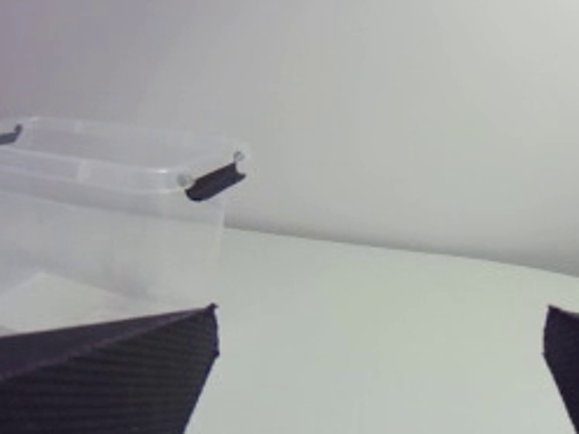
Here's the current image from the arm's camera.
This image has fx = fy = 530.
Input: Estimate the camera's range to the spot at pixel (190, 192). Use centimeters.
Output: Its depth is about 38.1 cm.
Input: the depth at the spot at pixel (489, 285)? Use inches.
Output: About 26.0 in.
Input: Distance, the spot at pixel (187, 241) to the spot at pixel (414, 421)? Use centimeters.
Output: Somewhere around 23.1 cm.
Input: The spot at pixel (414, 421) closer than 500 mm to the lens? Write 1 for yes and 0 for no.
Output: 1
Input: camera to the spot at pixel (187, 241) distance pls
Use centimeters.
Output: The depth is 43.7 cm.
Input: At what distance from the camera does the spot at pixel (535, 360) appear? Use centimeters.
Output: Estimated at 47.3 cm.
